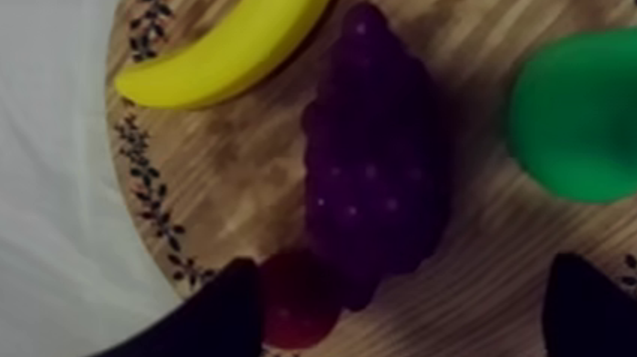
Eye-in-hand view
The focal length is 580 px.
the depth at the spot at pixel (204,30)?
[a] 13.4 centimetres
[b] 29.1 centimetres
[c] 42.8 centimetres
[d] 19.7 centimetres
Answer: b
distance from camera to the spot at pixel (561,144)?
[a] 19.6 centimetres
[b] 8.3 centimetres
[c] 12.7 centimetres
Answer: a
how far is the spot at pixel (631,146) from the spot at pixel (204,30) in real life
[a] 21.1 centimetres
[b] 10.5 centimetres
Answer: a
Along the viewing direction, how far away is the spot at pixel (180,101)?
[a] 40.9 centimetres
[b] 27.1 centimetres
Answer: b
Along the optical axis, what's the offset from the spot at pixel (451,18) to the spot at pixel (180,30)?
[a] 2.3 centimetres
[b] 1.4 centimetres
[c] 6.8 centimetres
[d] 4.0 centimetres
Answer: d
